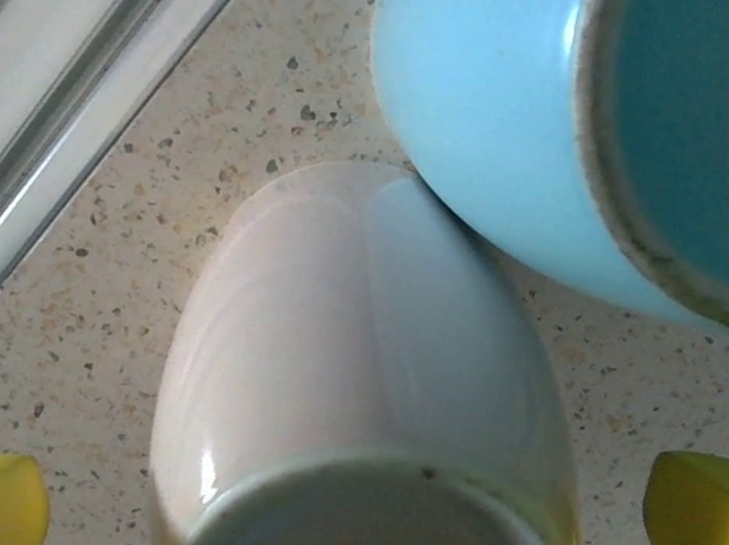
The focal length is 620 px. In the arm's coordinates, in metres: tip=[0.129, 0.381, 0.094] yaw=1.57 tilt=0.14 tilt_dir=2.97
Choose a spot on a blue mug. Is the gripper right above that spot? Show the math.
Blue mug: at (604, 51)
Where the gripper would land: (343, 484)
Error right in the image ≈ 0.024 m
Error up in the image ≈ 0.061 m
Image right, in the arm's axes = (cos(yaw), sin(yaw)) = (cos(1.57), sin(1.57)) = (0.001, 1.000)
Image up, in the arm's axes = (-sin(yaw), cos(yaw)) = (-1.000, 0.001)
Move = error right * image right + error up * image up = 0.024 * (0.001, 1.000) + 0.061 * (-1.000, 0.001) = (-0.061, 0.024) m
New position = tip + move = (0.129, 0.381) + (-0.061, 0.024) = (0.068, 0.405) m
Length of the move = sqrt((-0.061)^2 + 0.024^2) = 0.066 m
Lined up (within 0.02 m)? 0.066 >= 0.02, so no
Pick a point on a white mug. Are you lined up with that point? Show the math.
White mug: at (361, 468)
Where the gripper would land: (343, 484)
Error right in the image ≈ 0.002 m
Error up in the image ≈ 0.017 m
Image right, in the arm's axes = (cos(yaw), sin(yaw)) = (cos(1.57), sin(1.57)) = (0.001, 1.000)
Image up, in the arm's axes = (-sin(yaw), cos(yaw)) = (-1.000, 0.001)
Move = error right * image right + error up * image up = 0.002 * (0.001, 1.000) + 0.017 * (-1.000, 0.001) = (-0.017, 0.002) m
New position = tip + move = (0.129, 0.381) + (-0.017, 0.002) = (0.112, 0.383) m
Length of the move = sqrt((-0.017)^2 + 0.002^2) = 0.017 m
Lined up (within 0.02 m)? 0.017 < 0.02, so yes
